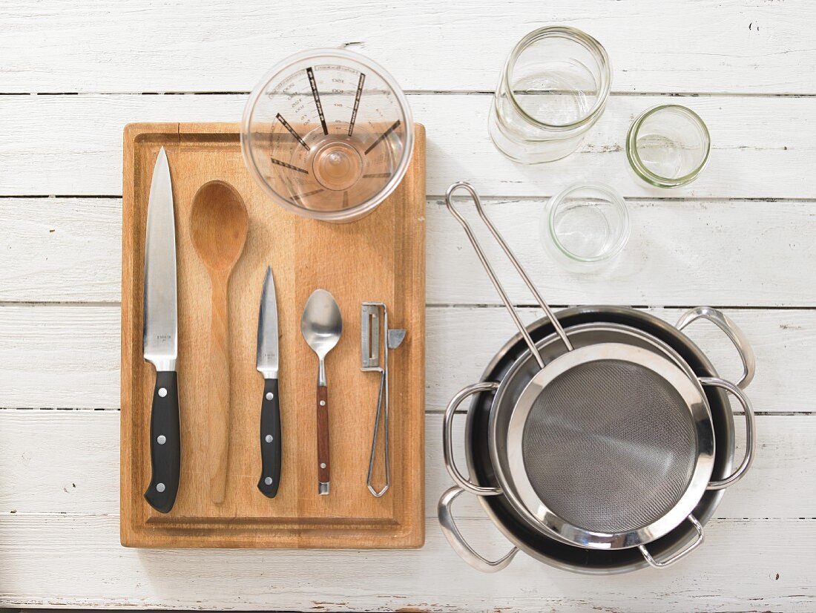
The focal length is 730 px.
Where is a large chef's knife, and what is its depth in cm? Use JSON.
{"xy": [162, 338], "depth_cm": 68.0}
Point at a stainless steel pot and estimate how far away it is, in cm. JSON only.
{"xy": [510, 504], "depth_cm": 66.6}
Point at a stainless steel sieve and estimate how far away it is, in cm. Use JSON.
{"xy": [604, 434], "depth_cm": 64.2}
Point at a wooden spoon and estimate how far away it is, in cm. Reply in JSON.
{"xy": [219, 263], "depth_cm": 68.0}
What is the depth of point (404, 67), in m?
0.718
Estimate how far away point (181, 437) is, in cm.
68.9
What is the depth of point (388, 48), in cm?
71.8
